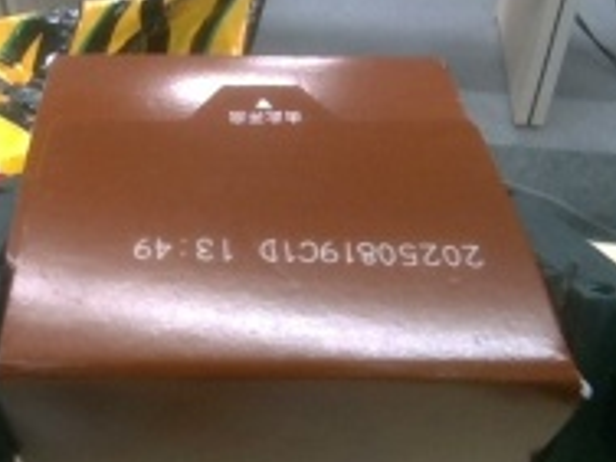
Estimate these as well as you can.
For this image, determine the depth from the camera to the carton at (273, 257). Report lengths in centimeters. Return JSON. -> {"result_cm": 7.4}
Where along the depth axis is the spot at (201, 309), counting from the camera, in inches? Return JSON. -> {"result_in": 2.7}
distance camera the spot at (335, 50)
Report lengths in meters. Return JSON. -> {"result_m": 1.861}
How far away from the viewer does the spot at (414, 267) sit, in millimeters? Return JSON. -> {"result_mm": 76}
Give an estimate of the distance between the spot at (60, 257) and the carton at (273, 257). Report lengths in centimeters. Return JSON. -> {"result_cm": 2.2}
